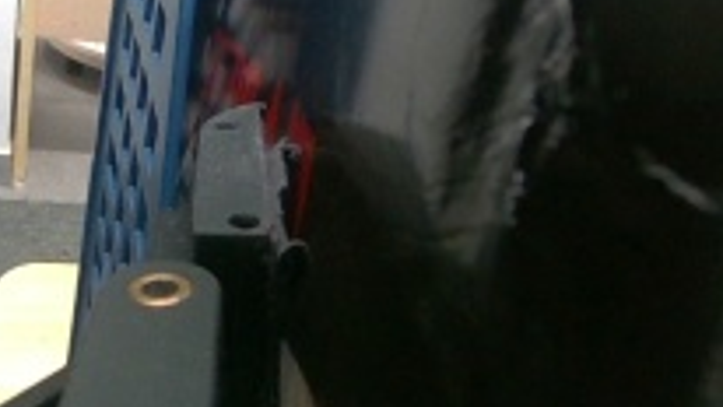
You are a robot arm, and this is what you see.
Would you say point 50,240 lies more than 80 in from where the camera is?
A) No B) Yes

A

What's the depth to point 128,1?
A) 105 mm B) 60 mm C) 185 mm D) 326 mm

C

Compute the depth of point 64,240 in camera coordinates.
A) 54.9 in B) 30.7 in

A

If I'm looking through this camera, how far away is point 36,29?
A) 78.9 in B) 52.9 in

B

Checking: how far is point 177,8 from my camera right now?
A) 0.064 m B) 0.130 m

B

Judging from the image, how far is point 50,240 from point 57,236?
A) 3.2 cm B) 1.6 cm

B

